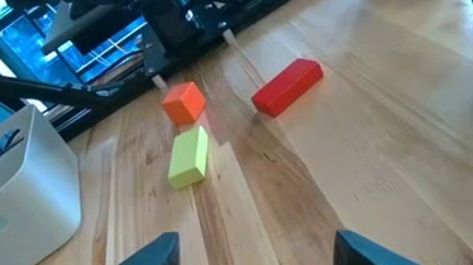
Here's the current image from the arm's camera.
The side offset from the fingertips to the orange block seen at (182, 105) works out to 0.049 metres to the left.
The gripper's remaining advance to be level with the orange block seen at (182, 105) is 0.306 metres.
